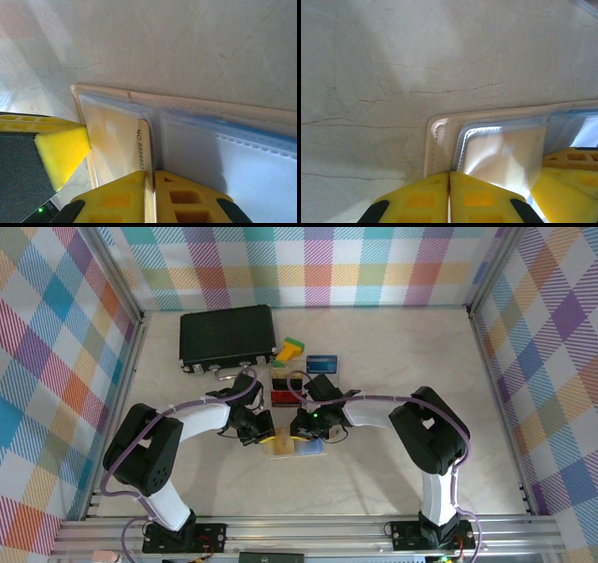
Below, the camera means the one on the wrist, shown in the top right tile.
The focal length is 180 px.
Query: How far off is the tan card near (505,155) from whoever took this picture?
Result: 10.4cm
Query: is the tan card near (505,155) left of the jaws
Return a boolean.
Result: false
